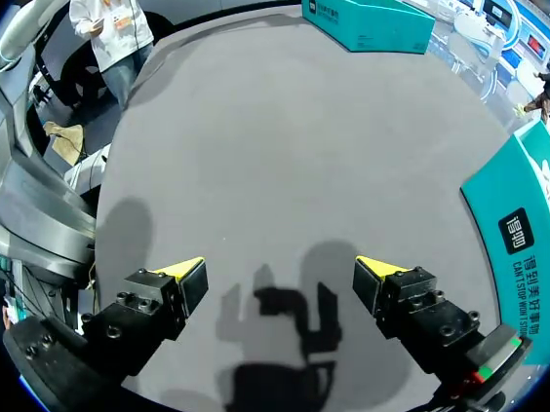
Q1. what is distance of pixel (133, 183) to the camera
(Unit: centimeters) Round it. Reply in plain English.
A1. Roughly 30 cm from the viewpoint.

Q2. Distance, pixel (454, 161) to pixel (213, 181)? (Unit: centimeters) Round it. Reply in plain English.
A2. approx 40 cm

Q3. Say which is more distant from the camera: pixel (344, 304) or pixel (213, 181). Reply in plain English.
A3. Pixel (213, 181) is the more distant one.

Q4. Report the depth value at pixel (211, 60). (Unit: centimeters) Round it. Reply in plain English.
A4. It's about 43 cm away.

